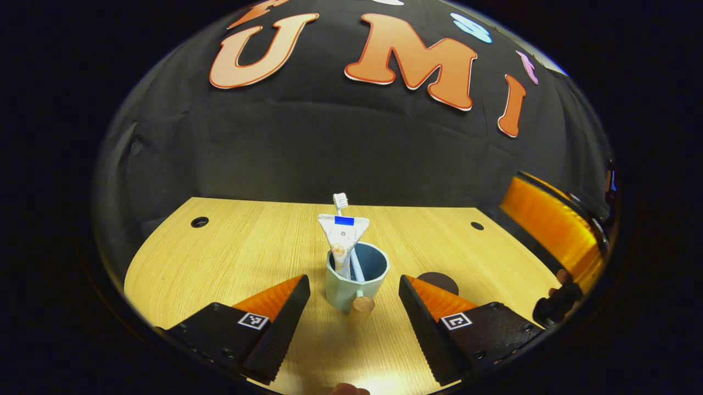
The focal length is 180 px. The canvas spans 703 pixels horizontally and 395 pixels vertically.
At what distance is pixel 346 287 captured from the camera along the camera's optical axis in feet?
0.570

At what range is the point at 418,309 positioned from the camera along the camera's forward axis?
92 mm

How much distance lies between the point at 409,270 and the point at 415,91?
1.619 feet

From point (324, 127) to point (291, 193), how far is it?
0.235 metres

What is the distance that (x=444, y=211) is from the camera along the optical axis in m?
0.573

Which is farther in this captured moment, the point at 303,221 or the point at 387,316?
the point at 303,221

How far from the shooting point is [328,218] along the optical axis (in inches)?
6.92

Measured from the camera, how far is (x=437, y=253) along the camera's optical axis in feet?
1.219

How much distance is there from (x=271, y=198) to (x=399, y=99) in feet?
1.581

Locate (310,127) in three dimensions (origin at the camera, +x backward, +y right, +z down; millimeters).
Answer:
(-393, -101, -210)

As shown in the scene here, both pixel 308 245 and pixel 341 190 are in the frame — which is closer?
pixel 308 245

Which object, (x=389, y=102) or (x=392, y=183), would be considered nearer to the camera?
(x=389, y=102)

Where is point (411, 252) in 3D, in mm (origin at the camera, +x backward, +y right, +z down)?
(-373, 138, 134)

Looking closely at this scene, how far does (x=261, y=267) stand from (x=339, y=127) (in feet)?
1.298

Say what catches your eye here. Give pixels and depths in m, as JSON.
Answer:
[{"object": "toothbrush", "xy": [341, 201], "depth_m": 0.231}, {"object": "desk", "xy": [247, 247], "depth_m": 0.315}, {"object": "toothpaste", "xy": [343, 241], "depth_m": 0.170}, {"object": "coaster", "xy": [438, 281], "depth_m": 0.287}, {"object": "cup", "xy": [340, 291], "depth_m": 0.183}]

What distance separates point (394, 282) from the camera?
287 millimetres

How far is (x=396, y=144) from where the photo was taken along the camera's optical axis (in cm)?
44.4

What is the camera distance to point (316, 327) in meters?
0.185
